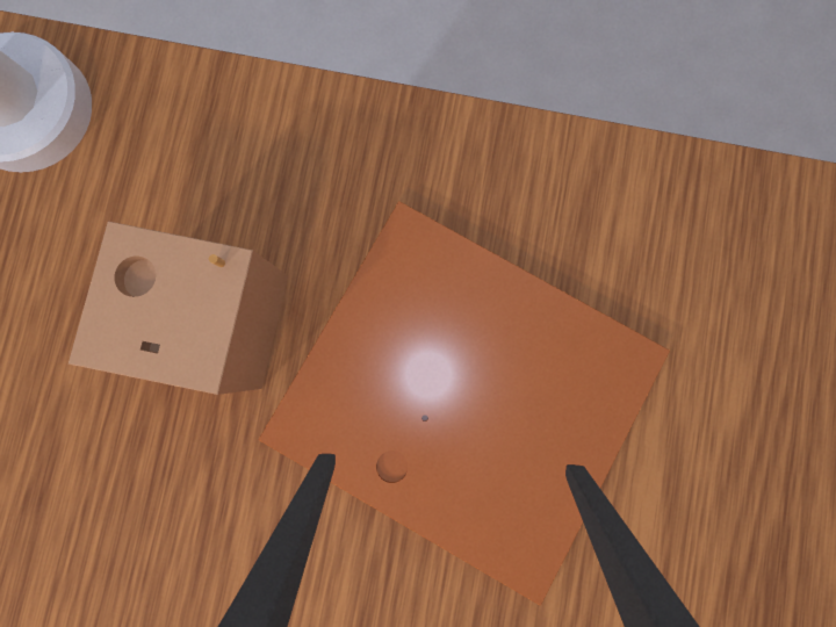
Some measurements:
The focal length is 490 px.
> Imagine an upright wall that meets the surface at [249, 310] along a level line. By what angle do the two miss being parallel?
0 degrees
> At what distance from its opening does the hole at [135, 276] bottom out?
9 millimetres
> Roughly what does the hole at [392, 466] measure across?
20 millimetres
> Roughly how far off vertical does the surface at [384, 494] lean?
90 degrees
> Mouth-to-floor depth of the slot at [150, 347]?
9 millimetres
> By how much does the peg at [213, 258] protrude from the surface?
10 millimetres
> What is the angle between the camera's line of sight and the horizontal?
84 degrees
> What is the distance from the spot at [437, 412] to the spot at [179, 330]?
155 millimetres
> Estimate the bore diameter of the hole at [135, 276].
21 millimetres
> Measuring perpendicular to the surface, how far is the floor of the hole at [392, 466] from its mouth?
3 millimetres
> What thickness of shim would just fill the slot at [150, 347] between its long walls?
5 millimetres
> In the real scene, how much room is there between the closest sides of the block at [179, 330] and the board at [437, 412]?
17 millimetres
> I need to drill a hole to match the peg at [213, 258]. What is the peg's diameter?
4 millimetres
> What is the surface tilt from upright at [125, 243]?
90 degrees
